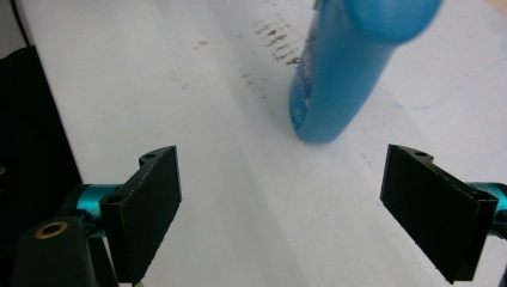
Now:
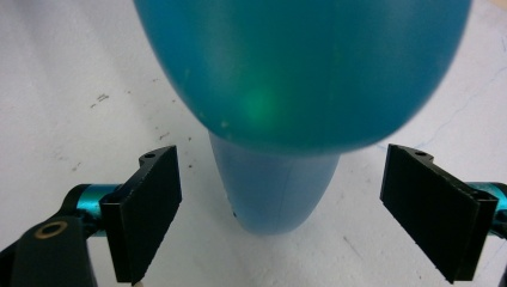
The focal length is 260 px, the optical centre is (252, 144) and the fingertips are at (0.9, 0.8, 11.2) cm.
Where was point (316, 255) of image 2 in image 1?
[343, 163]
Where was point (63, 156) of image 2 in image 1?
[177, 78]
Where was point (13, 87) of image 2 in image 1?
[140, 26]
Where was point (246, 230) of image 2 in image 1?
[300, 139]
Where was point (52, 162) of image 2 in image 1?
[168, 81]
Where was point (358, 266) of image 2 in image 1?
[370, 173]
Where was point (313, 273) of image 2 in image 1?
[340, 173]
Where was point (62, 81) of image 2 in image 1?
[174, 27]
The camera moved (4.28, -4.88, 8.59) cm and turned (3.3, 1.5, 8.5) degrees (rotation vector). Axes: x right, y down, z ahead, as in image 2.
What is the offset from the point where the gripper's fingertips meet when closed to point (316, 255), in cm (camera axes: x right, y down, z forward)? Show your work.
Same point in image 1: (343, 163)
Lens distortion: small
Corrected for the turn = (343, 163) rotated by (-3.3, -1.5, -8.5) degrees = (339, 165)
Shift in y = 165 - 255 = -90 px
Pixels from centre = 165 - 144 = 21 px
Depth = (focal length * move down - pixels from centre * move ahead) / shift = (260 * (-4.88) - 21 * 8.59) / (-90) = (-1268.8 - 180.39) / (-90) = -1449.19 / (-90) = 16.1 cm
Right of the camera = (x - centre x) * depth / focal length = (316 - 252) * 16.1 / 260 = 4.0 cm
Down from the camera = (y - centre y) * depth / focal length = (255 - 144) * 16.1 / 260 = 6.9 cm
Offset = (right, down, depth) - fingertips = (4.0, 6.9, 16.1) - (0.9, 0.8, 11.2) = (3.1, 6.1, 4.9) cm
Between the fingers? no
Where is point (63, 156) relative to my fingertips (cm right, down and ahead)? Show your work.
Same point in image 1: (177, 78)
Lens distortion: small
Corrected for the turn = (177, 78) rotated by (-3.3, -1.5, -8.5) degrees = (163, 105)
Shift in x = 163 - 63 = 100 px
Pixels from centre = 163 - 252 = -89 px
Depth = (focal length * move right - pixels from centre * move ahead) / shift = (260 * 4.28 - (-89) * 8.59) / 100 = (1112.8 - (-764.51)) / 100 = 1877.31 / 100 = 18.8 cm
Right of the camera = (x - centre x) * depth / focal length = (63 - 252) * 18.8 / 260 = -13.7 cm
Down from the camera = (y - centre y) * depth / focal length = (156 - 144) * 18.8 / 260 = 0.9 cm
Offset = (right, down, depth) - fingertips = (-13.7, 0.9, 18.8) - (0.9, 0.8, 11.2) = (-14.6, 0.1, 7.6) cm
Between the fingers? no
